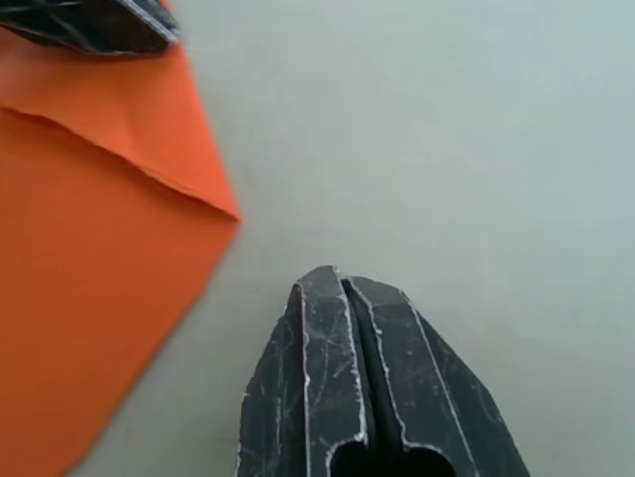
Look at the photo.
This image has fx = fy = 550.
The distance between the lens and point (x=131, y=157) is 0.112 metres.
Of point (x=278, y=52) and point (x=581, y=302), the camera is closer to point (x=581, y=302).
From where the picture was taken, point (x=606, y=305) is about 0.105 metres away.
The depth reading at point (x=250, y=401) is 0.067 metres.
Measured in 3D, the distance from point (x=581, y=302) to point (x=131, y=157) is 0.093 metres.
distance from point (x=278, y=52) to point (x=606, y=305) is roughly 0.090 metres
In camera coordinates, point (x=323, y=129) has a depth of 0.123 metres.
